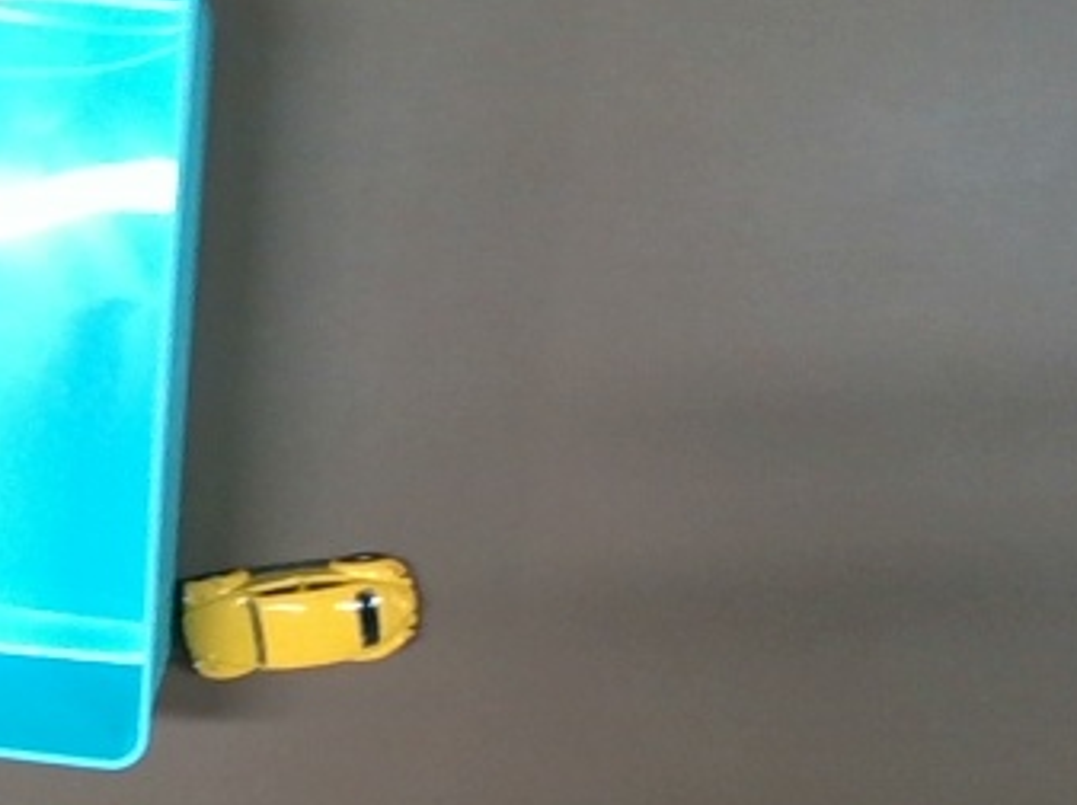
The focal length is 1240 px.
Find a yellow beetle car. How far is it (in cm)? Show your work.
Position in the image: (308, 611)
Edge pixels: (294, 562), (308, 667)
Apparent span = sqrt((308 - 294)^2 + (667 - 562)^2) = 106 px
Real span: about 4.8 cm
Depth = focal length * real span / apparent span = 1240 * 4.8 / 106 = 56.2 cm
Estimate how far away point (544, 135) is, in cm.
54.0
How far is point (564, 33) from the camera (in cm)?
53.1
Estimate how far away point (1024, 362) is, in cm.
55.3
